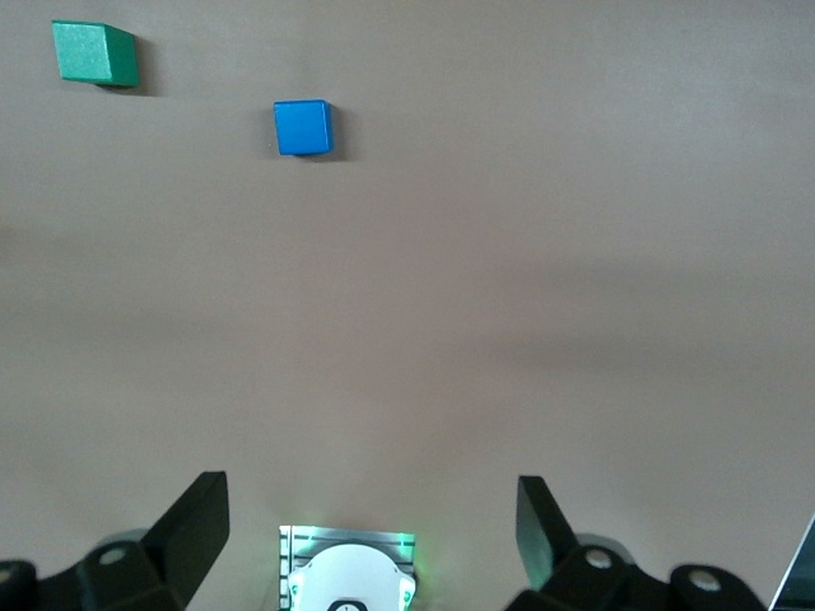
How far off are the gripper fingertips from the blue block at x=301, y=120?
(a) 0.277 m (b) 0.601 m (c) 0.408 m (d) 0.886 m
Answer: c
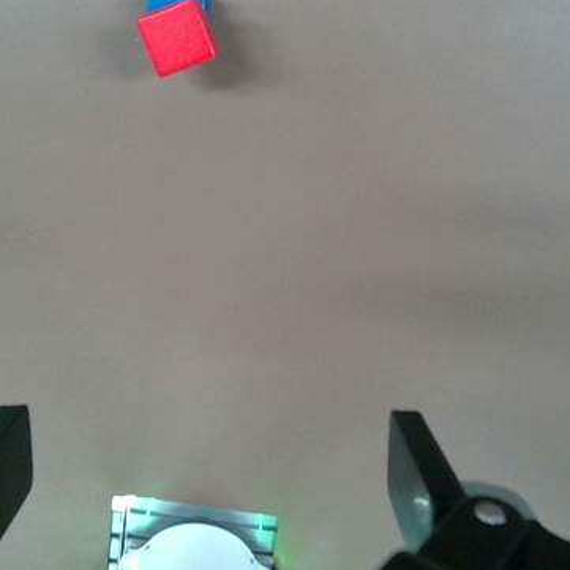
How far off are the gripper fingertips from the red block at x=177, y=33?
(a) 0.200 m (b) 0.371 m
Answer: b
